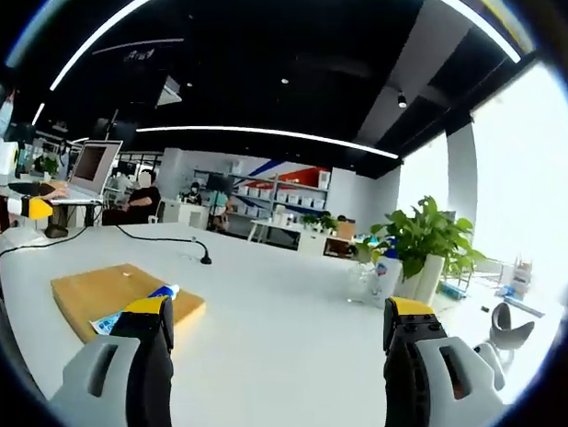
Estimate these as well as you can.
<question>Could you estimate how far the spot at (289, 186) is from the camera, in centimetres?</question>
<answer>Estimated at 519.2 centimetres.</answer>
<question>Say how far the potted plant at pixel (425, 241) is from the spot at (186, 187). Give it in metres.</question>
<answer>My estimate is 5.971 metres.</answer>
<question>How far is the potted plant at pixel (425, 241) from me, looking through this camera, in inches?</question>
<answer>Its depth is about 18.0 inches.</answer>
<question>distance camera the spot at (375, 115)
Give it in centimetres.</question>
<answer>That's 256.2 centimetres.</answer>
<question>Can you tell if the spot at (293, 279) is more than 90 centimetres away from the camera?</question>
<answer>no</answer>
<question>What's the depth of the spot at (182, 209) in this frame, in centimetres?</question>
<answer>315.2 centimetres.</answer>
